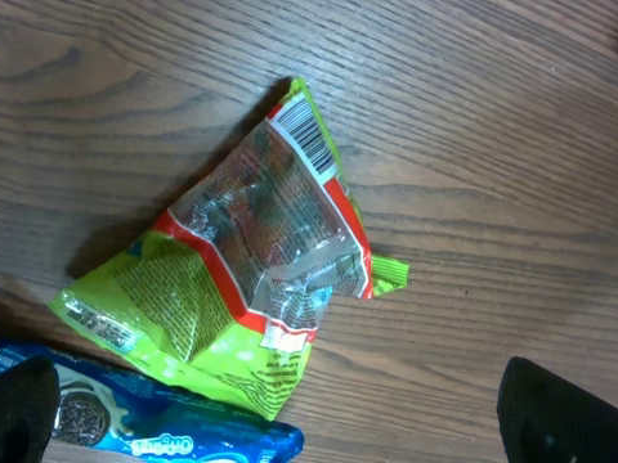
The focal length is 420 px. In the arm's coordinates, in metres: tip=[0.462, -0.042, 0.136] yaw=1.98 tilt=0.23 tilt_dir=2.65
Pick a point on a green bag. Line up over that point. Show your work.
Green bag: at (243, 269)
Spot straight below the gripper: (228, 233)
Error right in the picture ≈ 0.005 m
Error up in the picture ≈ -0.015 m
Picture right, in the arm's axes = (cos(yaw), sin(yaw)) = (cos(1.98), sin(1.98)) = (-0.398, 0.917)
Picture up, in the arm's axes = (-sin(yaw), cos(yaw)) = (-0.917, -0.398)
Move = error right * picture right + error up * picture up = 0.005 * (-0.398, 0.917) + (-0.015) * (-0.917, -0.398) = (0.012, 0.011) m
New position = tip + move = (0.462, -0.042) + (0.012, 0.011) = (0.474, -0.031) m
Length of the move = sqrt(0.012^2 + 0.011^2) = 0.016 m
Already lined up (within 0.02 m)? 0.016 < 0.02, so yes
